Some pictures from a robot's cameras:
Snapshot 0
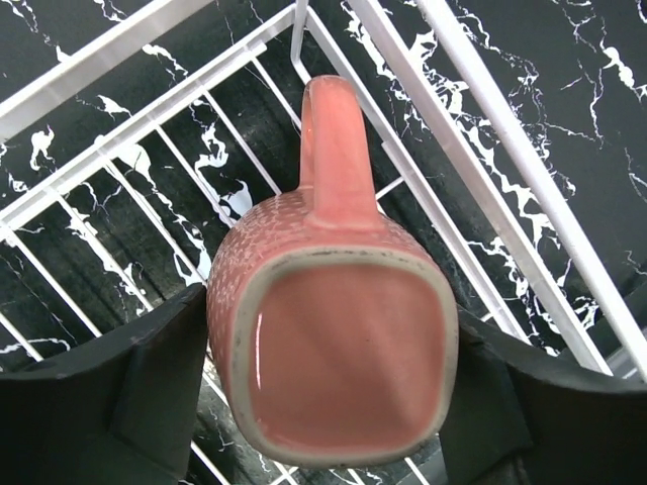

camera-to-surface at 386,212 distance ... 0.234 metres
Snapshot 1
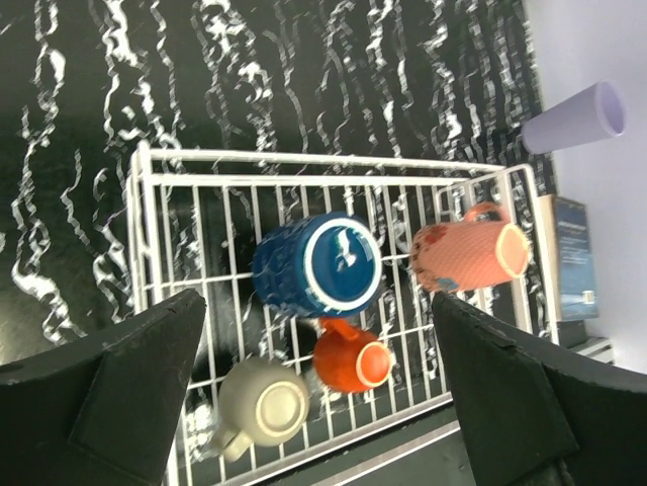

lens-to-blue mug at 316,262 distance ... 0.293 metres
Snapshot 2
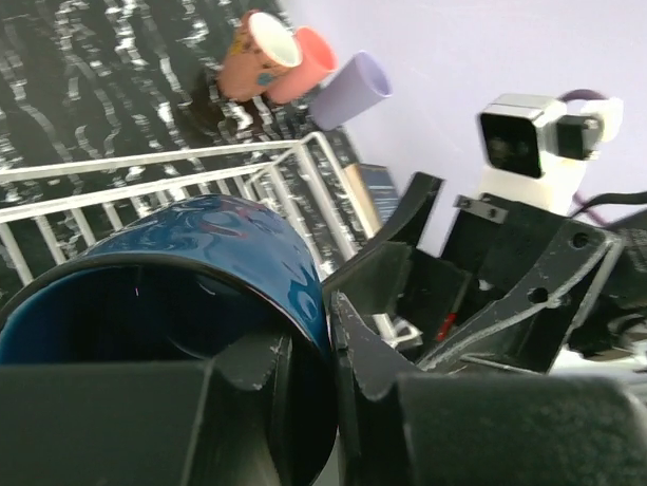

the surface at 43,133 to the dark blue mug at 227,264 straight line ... 0.388 metres
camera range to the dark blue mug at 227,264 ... 0.096 metres
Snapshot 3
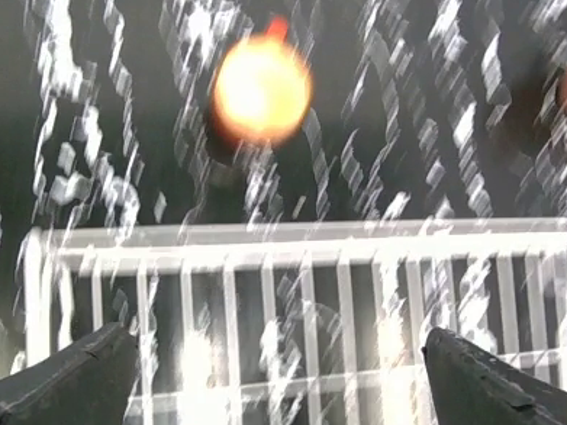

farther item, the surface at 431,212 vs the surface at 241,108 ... The surface at 431,212
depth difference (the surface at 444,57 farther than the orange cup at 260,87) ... 0.118 metres
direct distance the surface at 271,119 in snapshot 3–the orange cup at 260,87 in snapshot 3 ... 0.023 metres
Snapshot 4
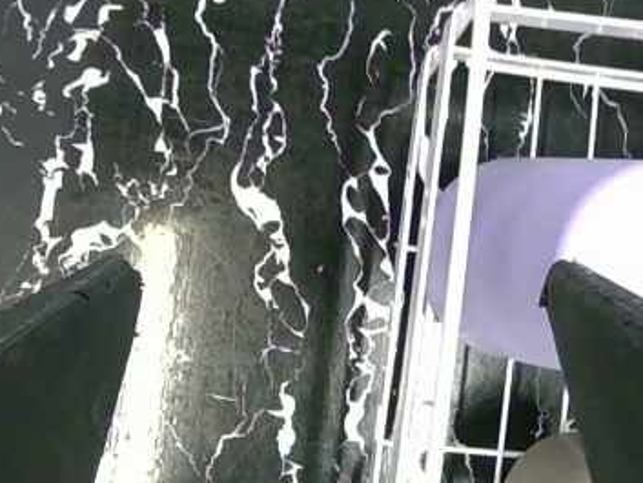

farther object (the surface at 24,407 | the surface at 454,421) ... The surface at 454,421
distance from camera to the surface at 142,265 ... 0.351 metres
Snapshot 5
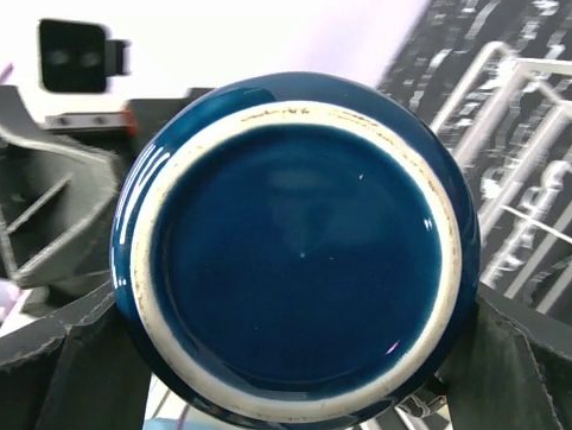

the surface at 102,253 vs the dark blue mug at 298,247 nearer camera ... The dark blue mug at 298,247
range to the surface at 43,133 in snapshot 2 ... 0.382 metres
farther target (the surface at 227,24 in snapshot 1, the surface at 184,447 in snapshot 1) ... The surface at 227,24 in snapshot 1
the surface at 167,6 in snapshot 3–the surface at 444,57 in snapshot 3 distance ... 0.235 metres
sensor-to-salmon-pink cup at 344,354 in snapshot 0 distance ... 0.083 metres
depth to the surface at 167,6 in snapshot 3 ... 0.433 metres
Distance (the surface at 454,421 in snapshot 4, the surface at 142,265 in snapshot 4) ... 0.171 metres
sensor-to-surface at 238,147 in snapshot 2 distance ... 0.404 metres
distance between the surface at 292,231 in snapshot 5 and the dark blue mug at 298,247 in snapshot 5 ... 0.004 metres
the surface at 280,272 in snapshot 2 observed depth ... 0.107 metres
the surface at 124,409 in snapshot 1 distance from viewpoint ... 0.087 metres
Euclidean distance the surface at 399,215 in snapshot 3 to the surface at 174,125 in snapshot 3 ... 0.187 metres
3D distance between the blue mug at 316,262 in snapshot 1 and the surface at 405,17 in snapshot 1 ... 0.455 metres
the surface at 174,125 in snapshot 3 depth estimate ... 0.415 metres
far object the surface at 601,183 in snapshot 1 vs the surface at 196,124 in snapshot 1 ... The surface at 601,183 in snapshot 1
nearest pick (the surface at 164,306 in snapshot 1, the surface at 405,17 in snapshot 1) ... The surface at 164,306 in snapshot 1
